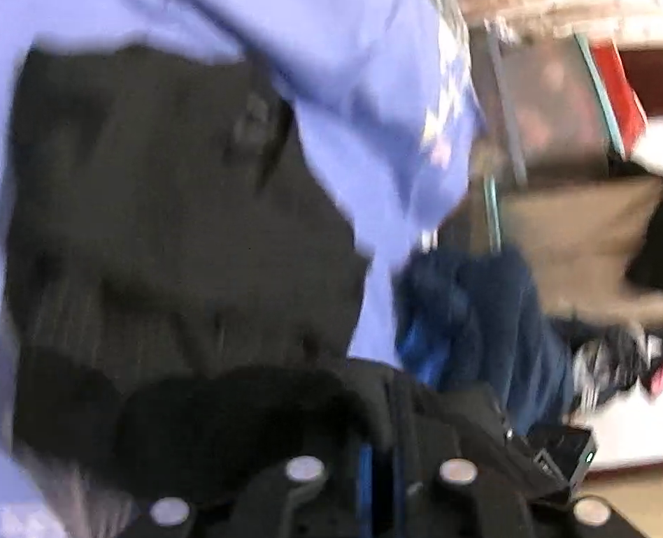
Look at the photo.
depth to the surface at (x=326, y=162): 0.576 m.
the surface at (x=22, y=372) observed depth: 0.179 m.
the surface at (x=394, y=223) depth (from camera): 0.771 m.
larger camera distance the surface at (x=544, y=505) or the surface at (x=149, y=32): The surface at (x=149, y=32).
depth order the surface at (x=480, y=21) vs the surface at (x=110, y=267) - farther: The surface at (x=480, y=21).
